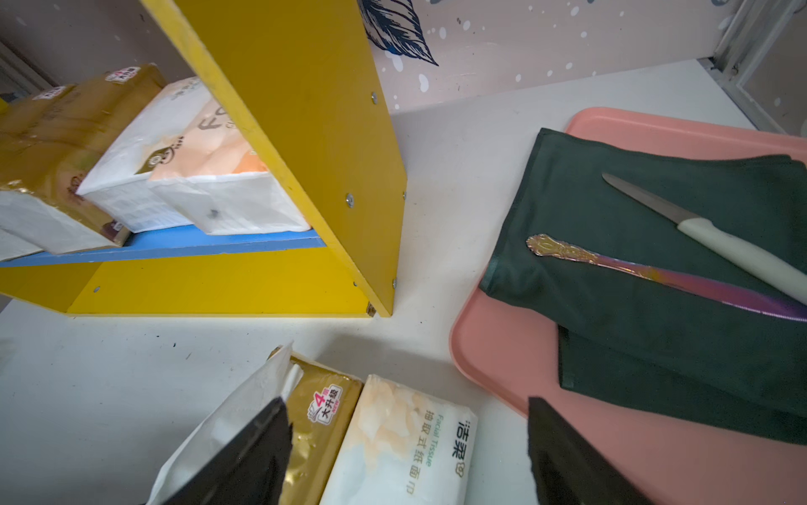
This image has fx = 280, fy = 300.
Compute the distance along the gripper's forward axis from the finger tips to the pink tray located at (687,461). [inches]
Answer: Around 2.2 in to go.
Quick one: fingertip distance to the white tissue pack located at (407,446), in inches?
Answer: 4.9 in, roughly.
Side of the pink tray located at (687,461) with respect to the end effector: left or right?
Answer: From what I can see, right.
